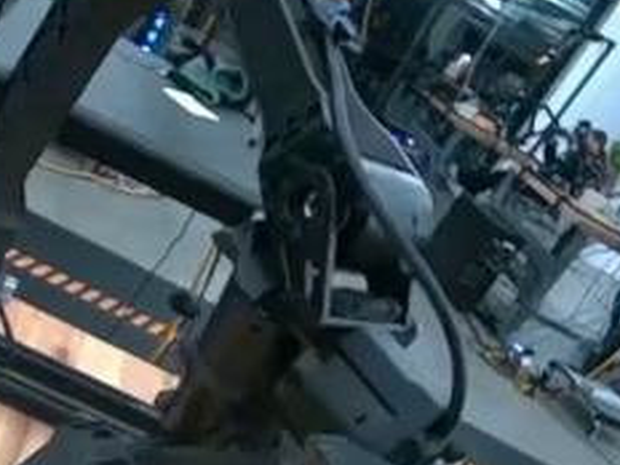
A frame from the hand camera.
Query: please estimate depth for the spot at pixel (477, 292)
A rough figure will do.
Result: 5.36 m
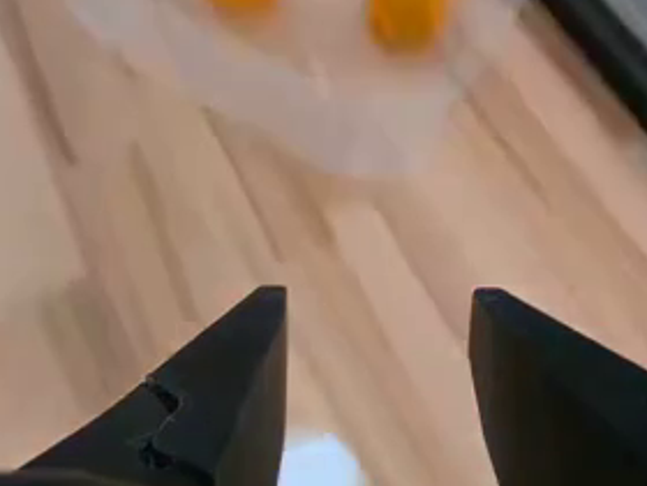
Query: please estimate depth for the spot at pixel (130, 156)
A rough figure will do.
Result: 0.32 m
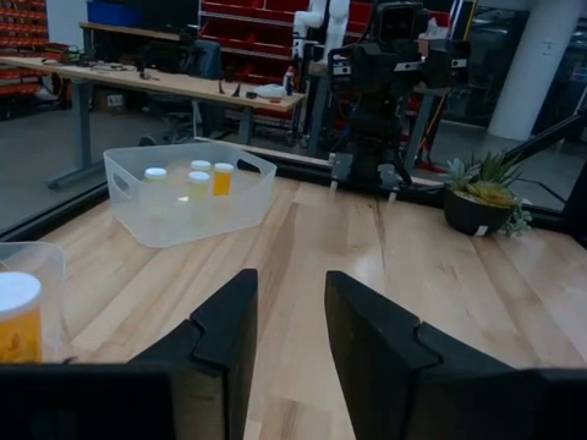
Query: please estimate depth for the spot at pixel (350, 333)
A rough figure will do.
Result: 0.09 m
